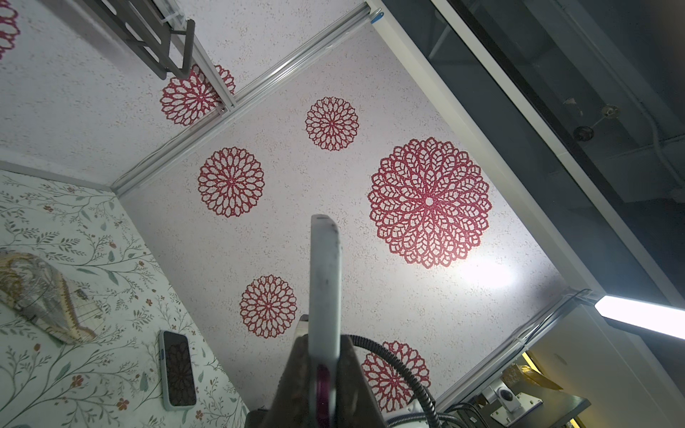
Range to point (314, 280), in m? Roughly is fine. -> 0.07
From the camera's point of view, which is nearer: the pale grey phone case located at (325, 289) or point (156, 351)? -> pale grey phone case located at (325, 289)
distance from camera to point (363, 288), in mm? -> 724
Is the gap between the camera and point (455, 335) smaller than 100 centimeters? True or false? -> true
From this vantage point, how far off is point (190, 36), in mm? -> 439
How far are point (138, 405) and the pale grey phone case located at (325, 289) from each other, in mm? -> 518
